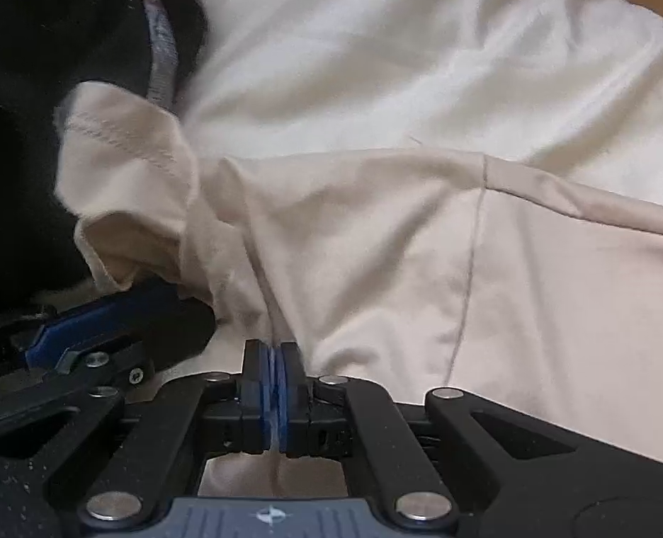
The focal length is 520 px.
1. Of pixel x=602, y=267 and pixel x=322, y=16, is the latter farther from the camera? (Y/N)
Y.
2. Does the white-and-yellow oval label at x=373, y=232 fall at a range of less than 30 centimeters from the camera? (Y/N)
Not in the image.
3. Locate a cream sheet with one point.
x=421, y=47
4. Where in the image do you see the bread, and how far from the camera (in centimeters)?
No bread visible.
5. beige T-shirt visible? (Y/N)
Y.
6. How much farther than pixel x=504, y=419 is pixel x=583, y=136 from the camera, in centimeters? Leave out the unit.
8.4
